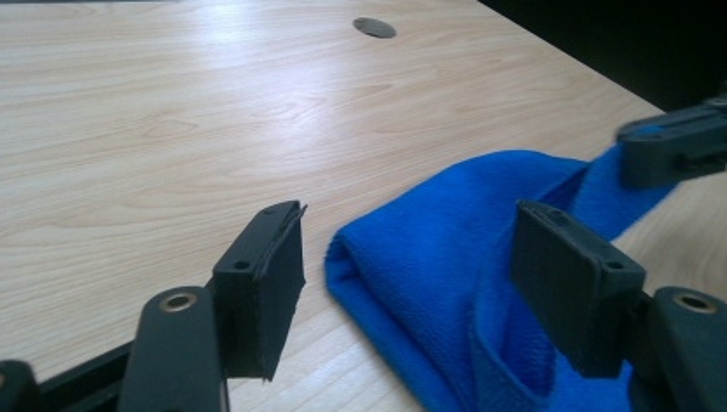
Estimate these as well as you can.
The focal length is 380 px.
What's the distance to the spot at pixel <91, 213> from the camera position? about 7.4 inches
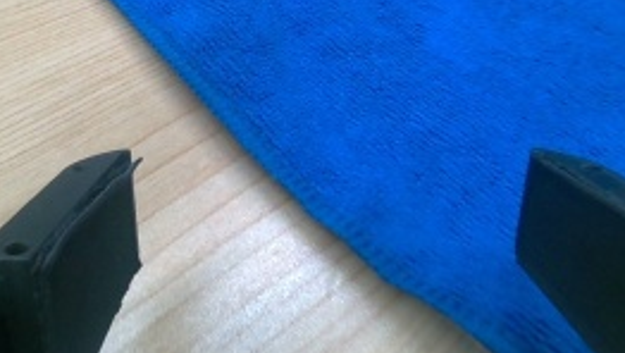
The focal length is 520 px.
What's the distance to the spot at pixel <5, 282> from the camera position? about 2.4 inches
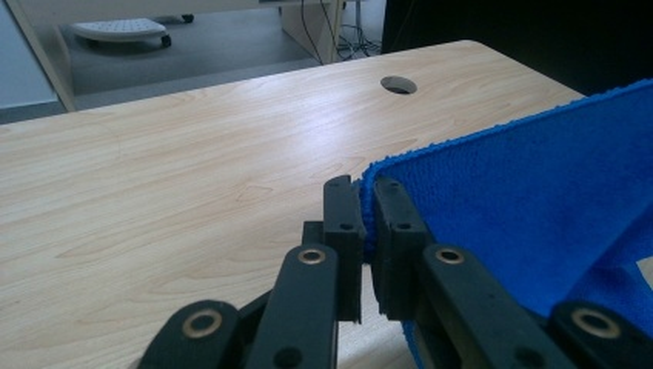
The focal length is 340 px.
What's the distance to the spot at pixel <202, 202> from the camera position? about 10.7 inches
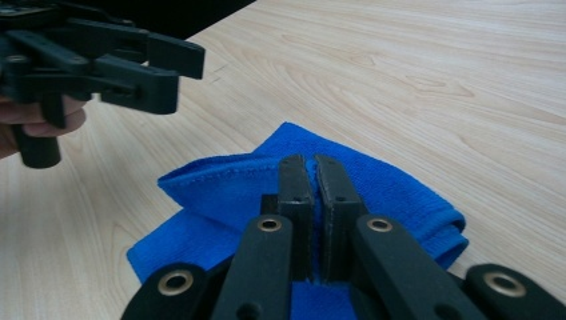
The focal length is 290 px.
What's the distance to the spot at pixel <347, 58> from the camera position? about 12.7 inches
